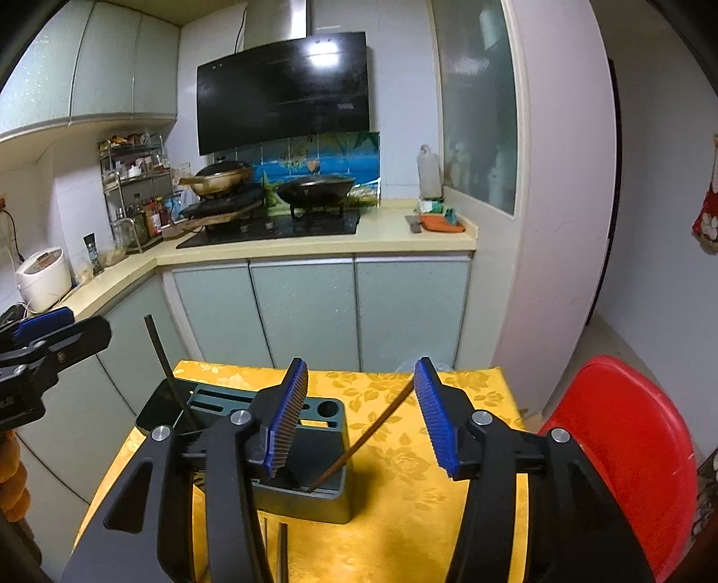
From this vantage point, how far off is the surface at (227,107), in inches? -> 37.9 inches
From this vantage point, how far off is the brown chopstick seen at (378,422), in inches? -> 8.1 inches
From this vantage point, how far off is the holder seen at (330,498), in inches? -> 7.5 inches
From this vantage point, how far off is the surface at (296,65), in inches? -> 34.6 inches
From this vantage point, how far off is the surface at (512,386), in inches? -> 29.5 inches
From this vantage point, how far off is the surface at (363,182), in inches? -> 49.8 inches
